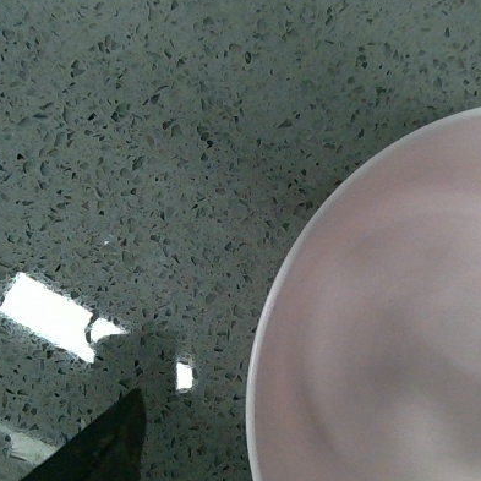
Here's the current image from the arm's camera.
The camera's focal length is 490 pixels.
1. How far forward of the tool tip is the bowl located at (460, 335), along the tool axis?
0.036 m
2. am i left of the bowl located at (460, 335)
yes
